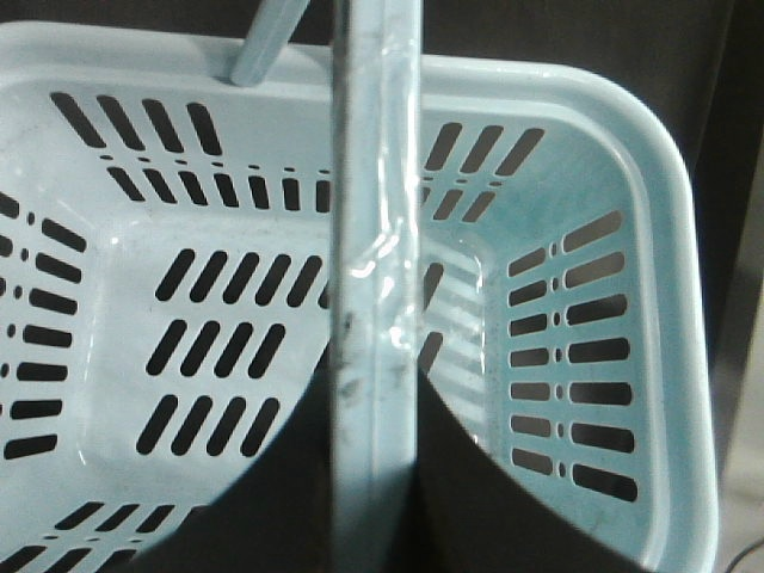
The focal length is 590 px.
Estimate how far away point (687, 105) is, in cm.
51.3
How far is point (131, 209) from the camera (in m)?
0.321
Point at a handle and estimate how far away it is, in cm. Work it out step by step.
Pixel: (376, 299)
Edge pixels: (331, 286), (419, 286)
Size in the image = 419 - 331 = 88 px
Physical size ≈ 1.3 cm
Depth = focal length · physical size / size in the image = 590 · 1.3 / 88 = 8.7 cm
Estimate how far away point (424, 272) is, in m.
0.321
